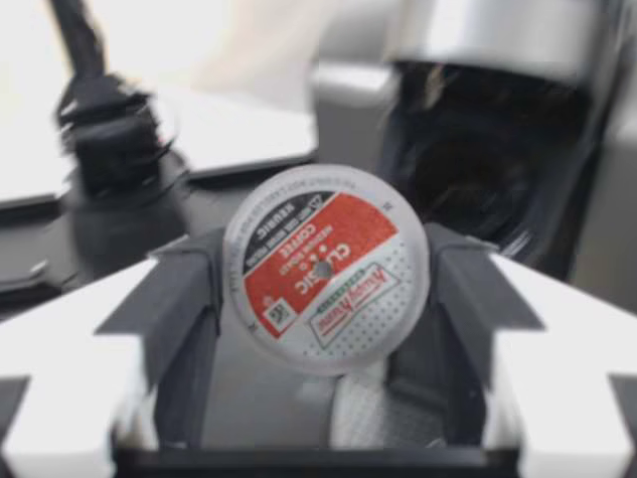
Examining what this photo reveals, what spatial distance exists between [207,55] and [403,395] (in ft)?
2.273

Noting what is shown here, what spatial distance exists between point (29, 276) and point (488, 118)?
1.772 ft

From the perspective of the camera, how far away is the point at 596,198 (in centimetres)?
34.7

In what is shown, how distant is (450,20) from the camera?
0.264 m

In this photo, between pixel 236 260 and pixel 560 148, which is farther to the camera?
pixel 560 148

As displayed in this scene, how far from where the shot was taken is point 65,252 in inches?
26.99

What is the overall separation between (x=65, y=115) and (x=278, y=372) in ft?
1.045

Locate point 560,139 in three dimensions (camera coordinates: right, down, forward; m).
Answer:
(0.112, -0.046, 0.298)

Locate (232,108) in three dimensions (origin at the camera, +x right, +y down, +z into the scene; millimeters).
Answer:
(-139, -213, 1047)

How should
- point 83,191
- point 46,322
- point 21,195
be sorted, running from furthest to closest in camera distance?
point 21,195 > point 83,191 > point 46,322

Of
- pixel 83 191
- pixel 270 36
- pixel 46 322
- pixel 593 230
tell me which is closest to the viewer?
pixel 46 322

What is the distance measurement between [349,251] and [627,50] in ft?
0.920

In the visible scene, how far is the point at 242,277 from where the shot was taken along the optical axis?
0.118 metres

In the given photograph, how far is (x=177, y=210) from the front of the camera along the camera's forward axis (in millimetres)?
676

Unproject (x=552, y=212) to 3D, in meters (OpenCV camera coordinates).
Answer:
(0.107, -0.012, 0.293)

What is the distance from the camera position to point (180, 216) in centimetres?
68.3

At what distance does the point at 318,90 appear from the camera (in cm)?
38.7

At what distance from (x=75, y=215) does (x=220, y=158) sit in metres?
0.289

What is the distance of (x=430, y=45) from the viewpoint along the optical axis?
0.269 m

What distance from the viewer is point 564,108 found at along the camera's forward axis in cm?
30.0

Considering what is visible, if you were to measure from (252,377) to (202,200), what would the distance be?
271mm

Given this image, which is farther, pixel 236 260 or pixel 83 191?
pixel 83 191

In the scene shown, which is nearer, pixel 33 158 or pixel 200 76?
pixel 33 158
